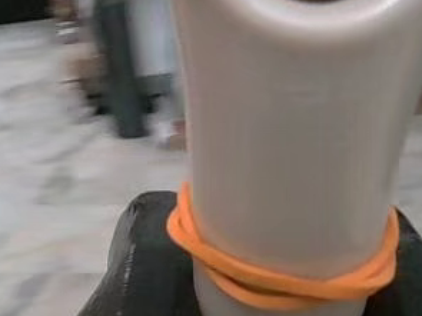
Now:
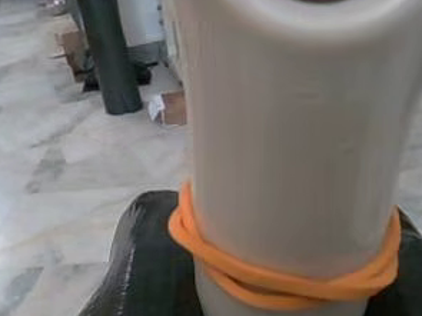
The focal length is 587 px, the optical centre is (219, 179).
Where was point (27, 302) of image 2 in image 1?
[36, 305]
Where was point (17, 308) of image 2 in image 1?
[26, 309]
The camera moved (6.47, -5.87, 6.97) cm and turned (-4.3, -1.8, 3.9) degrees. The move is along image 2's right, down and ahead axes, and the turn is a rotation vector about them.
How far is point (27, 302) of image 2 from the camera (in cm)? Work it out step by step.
Same point in image 1: (36, 305)
Lens distortion: small
Without the rotation = (36, 305) rotated by (4.3, 1.8, -3.9) degrees = (66, 270)
Shift in x = 66 − 27 = 39 px
Pixels from centre = 66 − 219 = -153 px
Depth = (focal length × move right − pixels from centre × move ahead) ÷ shift = (587 × 6.47 − (-153) × 6.97) ÷ 39 = (3797.89 − (-1066.41)) ÷ 39 = 4864.3 ÷ 39 = 124.7 cm
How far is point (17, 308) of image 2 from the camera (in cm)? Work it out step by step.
Same point in image 1: (26, 309)
Lens distortion: small
Without the rotation = (26, 309) rotated by (4.3, 1.8, -3.9) degrees = (56, 274)
Shift in x = 56 − 17 = 39 px
Pixels from centre = 56 − 219 = -163 px
Depth = (focal length × move right − pixels from centre × move ahead) ÷ shift = (587 × 6.47 − (-163) × 6.97) ÷ 39 = (3797.89 − (-1136.11)) ÷ 39 = 4934 ÷ 39 = 126.5 cm
